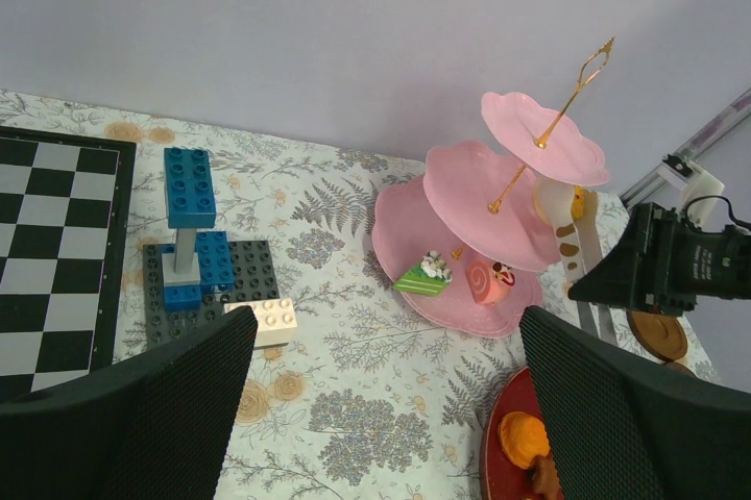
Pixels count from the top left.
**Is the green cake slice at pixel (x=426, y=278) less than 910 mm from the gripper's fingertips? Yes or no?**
Yes.

